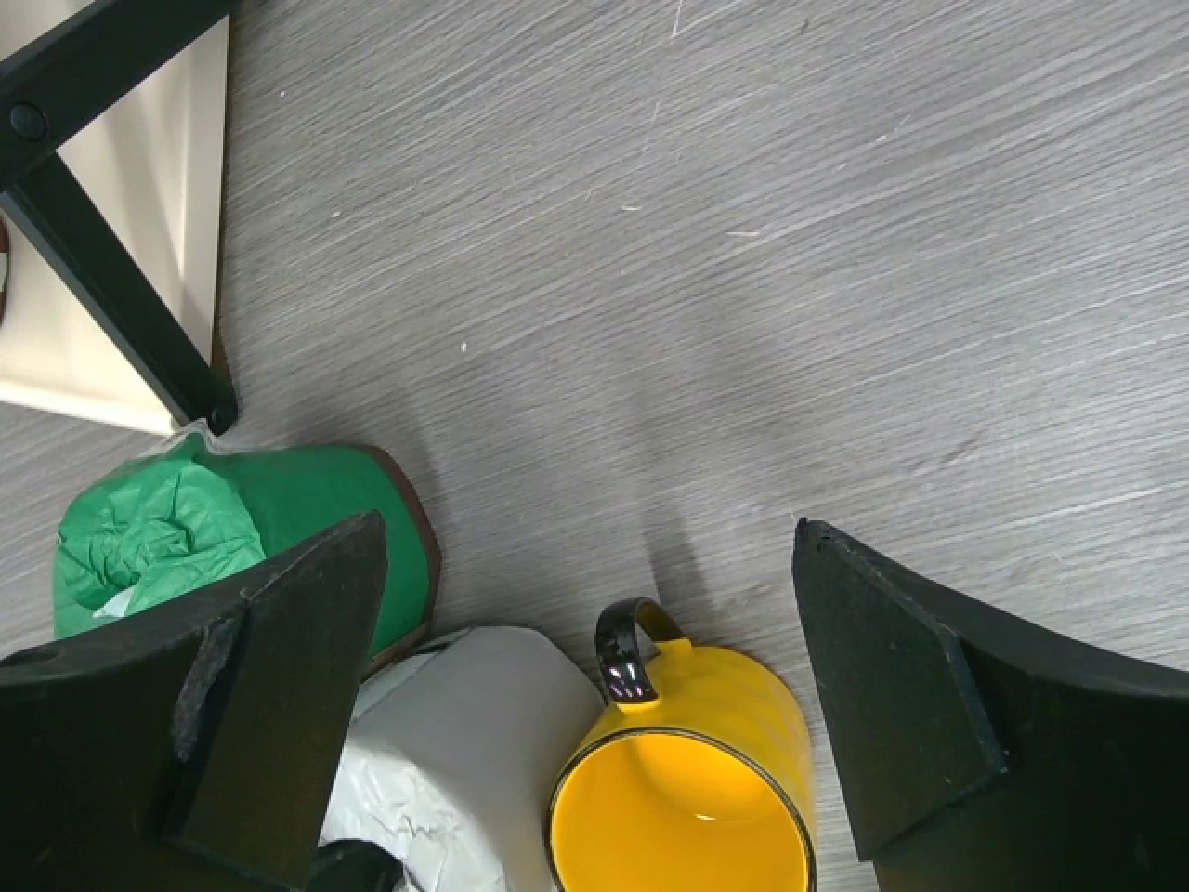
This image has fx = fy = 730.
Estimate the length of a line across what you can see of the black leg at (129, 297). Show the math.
Actual size ≈ 2.6 cm
Endpoints: (98, 323), (149, 282)
Apparent size = √((149 − 98)² + (323 − 282)²) = 65 px
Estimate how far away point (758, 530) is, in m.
0.295
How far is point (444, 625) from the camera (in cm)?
34.3
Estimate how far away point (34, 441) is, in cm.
41.1
